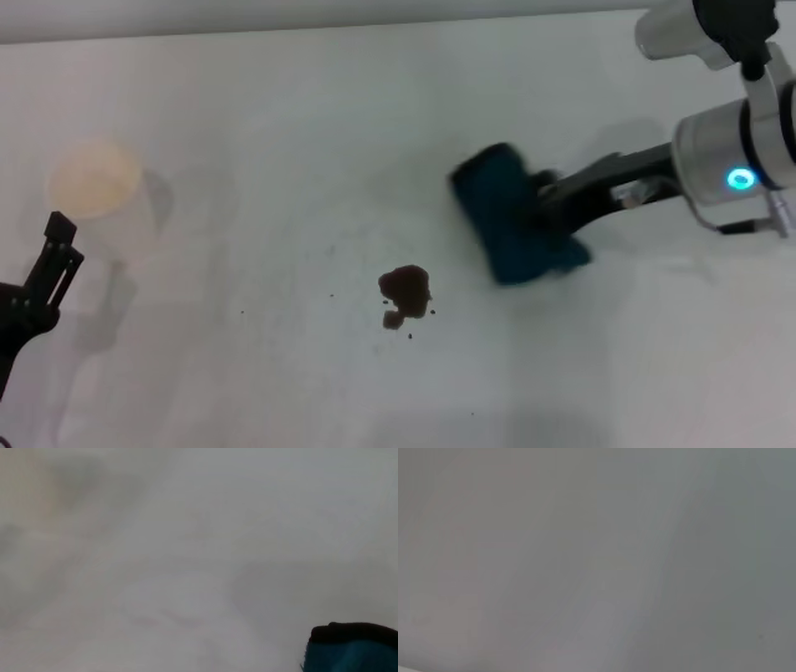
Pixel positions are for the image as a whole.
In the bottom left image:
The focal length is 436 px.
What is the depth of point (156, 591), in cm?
38.5
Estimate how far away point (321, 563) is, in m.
0.38
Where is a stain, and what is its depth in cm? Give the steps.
Location: (182, 619)
Endpoints: (160, 613), (200, 626)
Span in pixels = sqrt((200 - 160)^2 + (626 - 613)^2) = 42 px
Real span ≈ 3.7 cm
Depth = focal length * real span / span in pixels = 436 * 3.7 / 42 = 38.4 cm
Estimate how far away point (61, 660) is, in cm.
36.3
